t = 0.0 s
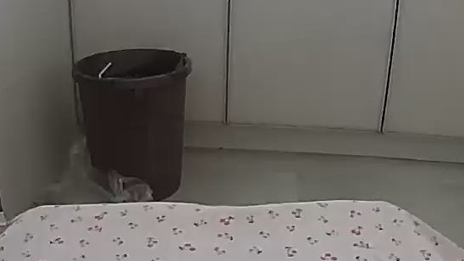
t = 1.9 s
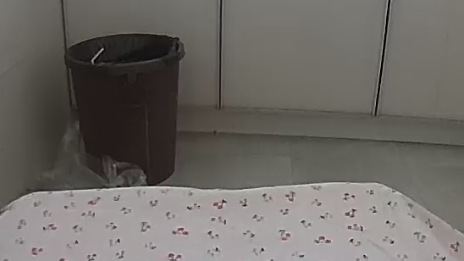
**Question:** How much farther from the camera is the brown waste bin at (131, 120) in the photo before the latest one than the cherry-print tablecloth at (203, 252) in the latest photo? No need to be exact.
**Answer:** 51 cm.

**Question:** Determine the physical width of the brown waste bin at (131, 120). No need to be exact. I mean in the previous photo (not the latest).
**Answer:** Roughly 22 cm.

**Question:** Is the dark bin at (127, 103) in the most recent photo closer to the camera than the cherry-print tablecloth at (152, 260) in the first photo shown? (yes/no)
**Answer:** No.

